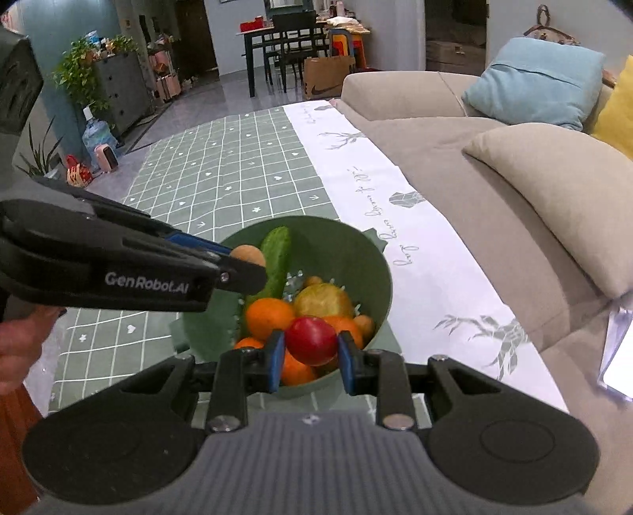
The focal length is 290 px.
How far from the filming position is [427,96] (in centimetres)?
78.2

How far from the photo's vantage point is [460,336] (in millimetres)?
288

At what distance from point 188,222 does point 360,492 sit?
0.512 meters

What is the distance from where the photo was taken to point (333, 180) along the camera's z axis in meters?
0.520

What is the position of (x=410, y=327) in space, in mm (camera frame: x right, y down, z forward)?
(105, 65, 304)

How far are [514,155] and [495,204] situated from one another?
10.8cm

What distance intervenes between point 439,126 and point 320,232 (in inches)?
22.33

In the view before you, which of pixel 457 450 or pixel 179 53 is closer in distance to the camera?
pixel 457 450

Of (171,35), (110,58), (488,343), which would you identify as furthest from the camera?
(171,35)

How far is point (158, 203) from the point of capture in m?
0.553

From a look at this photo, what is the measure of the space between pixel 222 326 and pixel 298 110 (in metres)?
0.781

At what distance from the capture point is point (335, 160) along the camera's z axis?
1.887ft

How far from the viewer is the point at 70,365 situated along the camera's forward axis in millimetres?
299

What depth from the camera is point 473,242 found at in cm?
37.9

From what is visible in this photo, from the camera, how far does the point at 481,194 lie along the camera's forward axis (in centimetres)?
44.7

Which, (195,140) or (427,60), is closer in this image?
(195,140)

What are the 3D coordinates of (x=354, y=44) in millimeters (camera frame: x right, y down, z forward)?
(385, -2048, 2150)

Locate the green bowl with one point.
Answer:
(356, 254)

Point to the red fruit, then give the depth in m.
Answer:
(311, 340), 0.134 m
